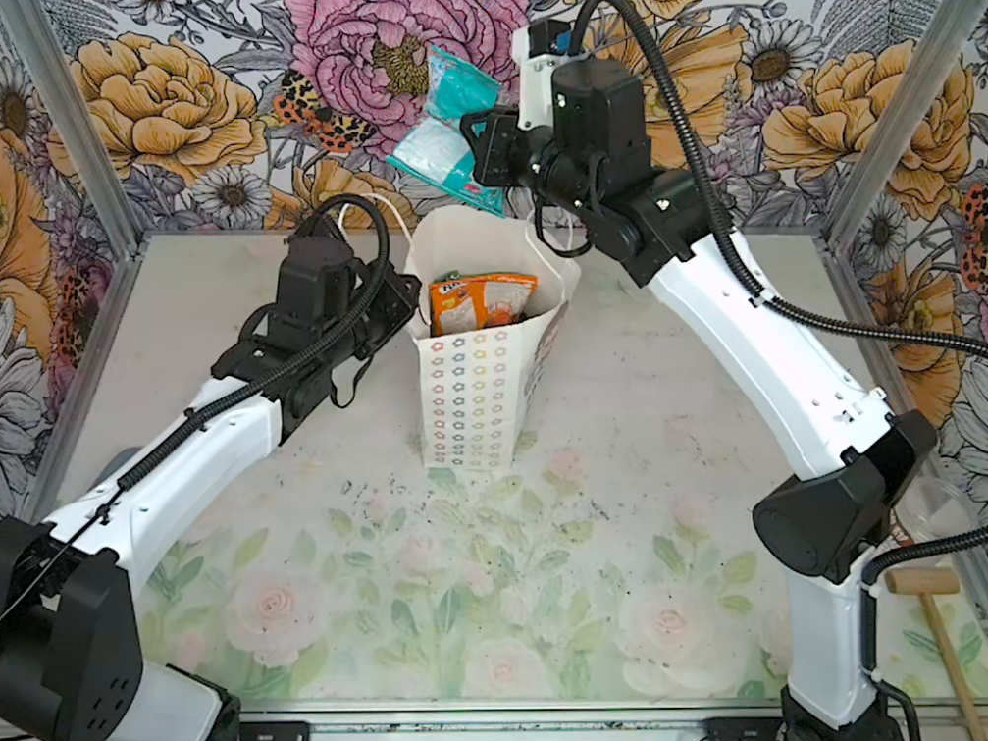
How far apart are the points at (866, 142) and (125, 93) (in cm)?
111.0
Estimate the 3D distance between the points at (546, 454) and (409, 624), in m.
0.273
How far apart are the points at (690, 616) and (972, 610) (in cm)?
33.5
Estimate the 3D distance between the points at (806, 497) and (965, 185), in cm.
69.8
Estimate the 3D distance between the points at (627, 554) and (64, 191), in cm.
93.0
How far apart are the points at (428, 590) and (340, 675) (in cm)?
13.0
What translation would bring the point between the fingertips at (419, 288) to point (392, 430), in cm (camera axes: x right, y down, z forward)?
-4.3, 18.8, 16.1
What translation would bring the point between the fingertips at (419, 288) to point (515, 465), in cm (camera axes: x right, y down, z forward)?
11.9, 22.8, 12.7
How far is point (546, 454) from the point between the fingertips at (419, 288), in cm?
30.3
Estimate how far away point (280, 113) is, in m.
1.103
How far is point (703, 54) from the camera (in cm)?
102.5
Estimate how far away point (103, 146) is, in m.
1.136
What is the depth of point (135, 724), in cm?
53.9
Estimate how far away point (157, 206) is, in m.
1.238
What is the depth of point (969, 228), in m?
0.972
